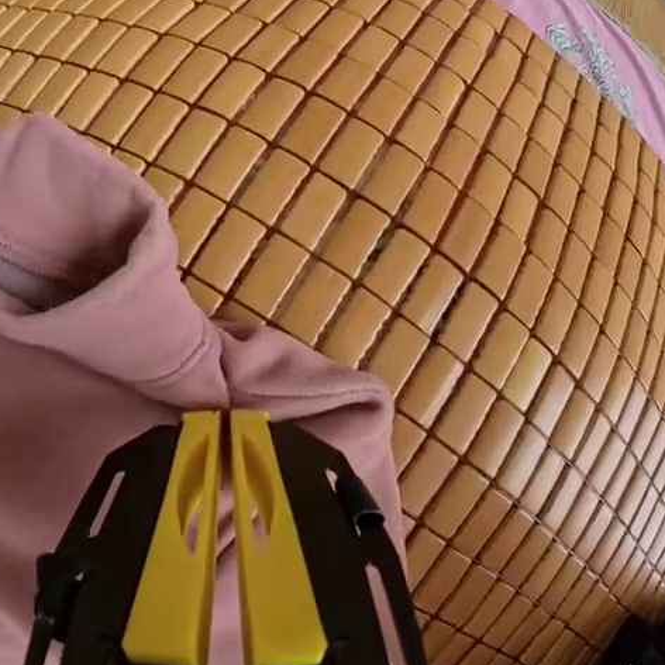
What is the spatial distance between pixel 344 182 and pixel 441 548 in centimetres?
20.0

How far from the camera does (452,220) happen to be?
21.4 centimetres

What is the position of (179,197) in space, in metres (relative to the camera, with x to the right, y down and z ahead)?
(-0.072, -0.070, 0.184)

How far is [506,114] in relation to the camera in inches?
9.33

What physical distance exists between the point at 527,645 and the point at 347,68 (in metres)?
0.381

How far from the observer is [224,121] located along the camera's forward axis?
0.193 meters

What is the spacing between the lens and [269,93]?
0.200 meters

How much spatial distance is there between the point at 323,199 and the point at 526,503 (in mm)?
202

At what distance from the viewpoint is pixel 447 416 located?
0.203 m

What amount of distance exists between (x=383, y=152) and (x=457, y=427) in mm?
149

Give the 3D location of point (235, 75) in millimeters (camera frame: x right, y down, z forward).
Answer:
(-44, -146, 197)

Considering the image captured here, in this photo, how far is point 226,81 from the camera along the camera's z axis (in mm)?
196

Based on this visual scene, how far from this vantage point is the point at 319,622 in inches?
2.20

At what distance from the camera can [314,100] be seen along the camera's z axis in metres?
0.204

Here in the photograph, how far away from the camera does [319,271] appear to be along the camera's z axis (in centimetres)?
19.5

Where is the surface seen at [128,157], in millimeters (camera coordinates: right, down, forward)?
(-99, -97, 181)

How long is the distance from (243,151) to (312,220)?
2.00 inches

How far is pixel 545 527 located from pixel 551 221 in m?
0.183
